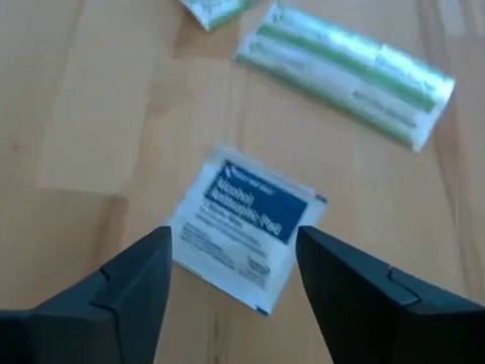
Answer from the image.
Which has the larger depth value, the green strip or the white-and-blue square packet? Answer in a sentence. The green strip is further away.
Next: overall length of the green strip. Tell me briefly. Around 3.5 inches long.
